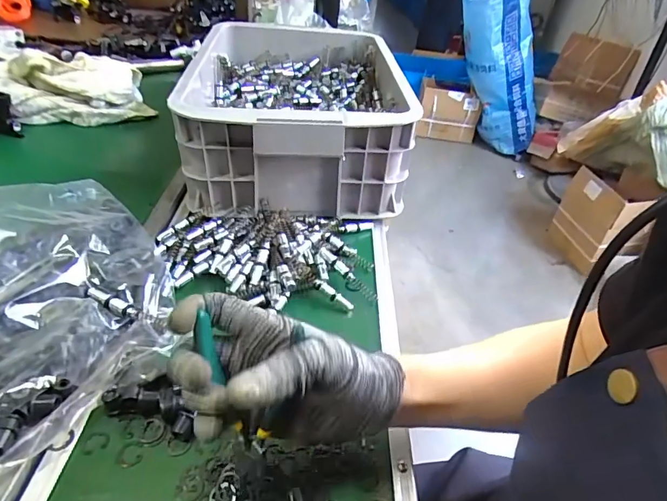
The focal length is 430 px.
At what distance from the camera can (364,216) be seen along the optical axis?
57.6cm

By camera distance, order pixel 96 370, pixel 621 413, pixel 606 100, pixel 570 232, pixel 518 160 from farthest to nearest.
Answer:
pixel 518 160 > pixel 606 100 > pixel 570 232 > pixel 96 370 > pixel 621 413

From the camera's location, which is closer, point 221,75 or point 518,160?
point 221,75

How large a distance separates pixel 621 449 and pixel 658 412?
0.022 metres

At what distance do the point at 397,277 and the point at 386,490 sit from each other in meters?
1.299

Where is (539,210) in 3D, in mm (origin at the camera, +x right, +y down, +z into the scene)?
(875, -169, 1822)

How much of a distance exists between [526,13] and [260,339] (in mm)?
1689

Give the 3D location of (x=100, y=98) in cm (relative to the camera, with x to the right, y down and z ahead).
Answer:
(-33.7, -21.9, 61.9)

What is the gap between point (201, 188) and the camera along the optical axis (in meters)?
0.530

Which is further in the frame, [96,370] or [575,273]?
[575,273]

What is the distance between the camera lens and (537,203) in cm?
185.6

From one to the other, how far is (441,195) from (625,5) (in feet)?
2.970

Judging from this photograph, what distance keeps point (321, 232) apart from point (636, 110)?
1.192 m

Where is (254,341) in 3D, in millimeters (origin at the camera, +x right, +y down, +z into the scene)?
(-50, 58, 272)

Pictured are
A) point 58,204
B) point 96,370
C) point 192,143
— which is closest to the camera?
point 96,370

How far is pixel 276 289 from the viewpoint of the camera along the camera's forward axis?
438 mm

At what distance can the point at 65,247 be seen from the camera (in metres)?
0.386

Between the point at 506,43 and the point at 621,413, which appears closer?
the point at 621,413

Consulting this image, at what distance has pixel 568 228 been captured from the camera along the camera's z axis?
155.4cm

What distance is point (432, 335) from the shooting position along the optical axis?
1452 mm

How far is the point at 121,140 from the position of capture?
0.667m

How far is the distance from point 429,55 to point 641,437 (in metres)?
2.276

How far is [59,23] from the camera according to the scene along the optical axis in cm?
81.4
